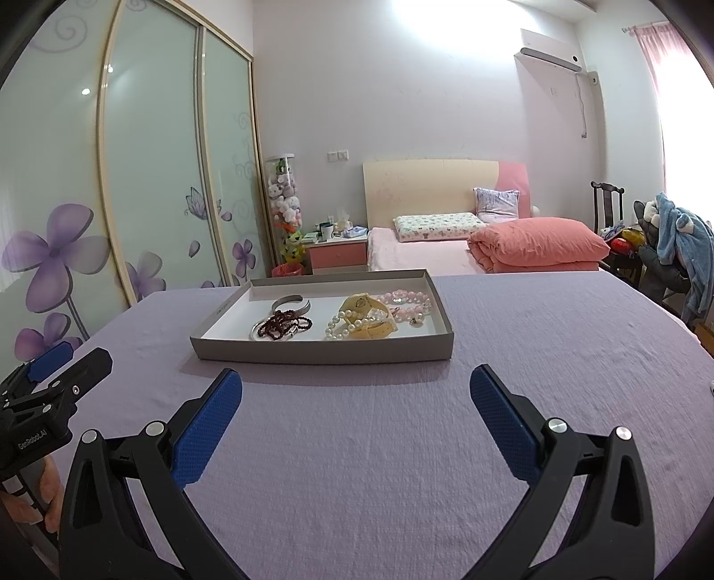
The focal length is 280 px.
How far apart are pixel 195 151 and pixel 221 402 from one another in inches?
67.97

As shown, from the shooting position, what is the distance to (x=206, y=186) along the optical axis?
1410 mm

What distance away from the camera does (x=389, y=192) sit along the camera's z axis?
216.5cm

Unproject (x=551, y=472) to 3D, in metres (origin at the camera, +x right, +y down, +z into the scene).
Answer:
(0.047, 0.044, 0.042)

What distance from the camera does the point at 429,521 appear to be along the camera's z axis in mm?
130

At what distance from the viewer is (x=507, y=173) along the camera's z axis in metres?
2.010

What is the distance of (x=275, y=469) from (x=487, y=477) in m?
0.165

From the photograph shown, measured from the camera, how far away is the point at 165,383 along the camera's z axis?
10.96 inches

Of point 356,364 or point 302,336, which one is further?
point 302,336

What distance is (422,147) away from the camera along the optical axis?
2064 mm

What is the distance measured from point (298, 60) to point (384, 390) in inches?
105.85

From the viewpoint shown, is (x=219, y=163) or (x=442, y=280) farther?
(x=219, y=163)

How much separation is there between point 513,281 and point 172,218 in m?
1.456

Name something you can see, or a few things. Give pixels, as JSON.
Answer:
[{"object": "silver cuff", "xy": [291, 304]}]

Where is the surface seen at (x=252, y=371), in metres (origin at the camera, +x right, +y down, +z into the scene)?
(-0.123, 0.097, 0.302)

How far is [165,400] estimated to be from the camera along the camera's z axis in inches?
9.80

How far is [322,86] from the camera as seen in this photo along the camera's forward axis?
6.206 ft
